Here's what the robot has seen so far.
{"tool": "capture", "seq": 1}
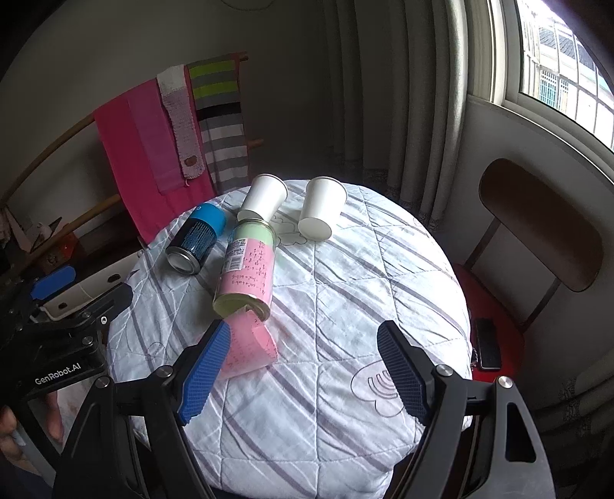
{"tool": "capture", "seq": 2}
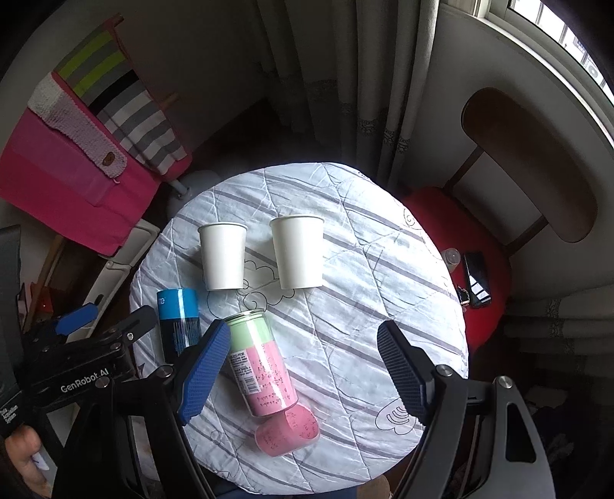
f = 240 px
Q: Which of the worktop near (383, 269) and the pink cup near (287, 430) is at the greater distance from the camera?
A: I'd go with the worktop.
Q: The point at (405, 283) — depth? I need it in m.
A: 0.306 m, roughly.
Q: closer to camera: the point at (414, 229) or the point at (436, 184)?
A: The point at (414, 229), it seems.
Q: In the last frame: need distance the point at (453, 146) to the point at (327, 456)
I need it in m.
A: Close to 0.830 m.
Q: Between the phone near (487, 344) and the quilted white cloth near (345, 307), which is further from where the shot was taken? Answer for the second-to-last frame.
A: The phone is more distant.
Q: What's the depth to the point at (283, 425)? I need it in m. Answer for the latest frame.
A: I'd say 0.237 m.
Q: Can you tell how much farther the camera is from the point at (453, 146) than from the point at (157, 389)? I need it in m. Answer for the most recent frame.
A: About 0.495 m.
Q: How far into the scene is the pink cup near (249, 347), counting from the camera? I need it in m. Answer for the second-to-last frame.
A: Looks like 0.204 m.
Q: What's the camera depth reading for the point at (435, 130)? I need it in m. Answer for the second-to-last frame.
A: It's roughly 0.575 m from the lens.
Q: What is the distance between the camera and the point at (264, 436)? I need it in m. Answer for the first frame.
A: Around 0.182 m.
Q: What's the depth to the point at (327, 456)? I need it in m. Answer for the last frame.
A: Around 0.261 m.
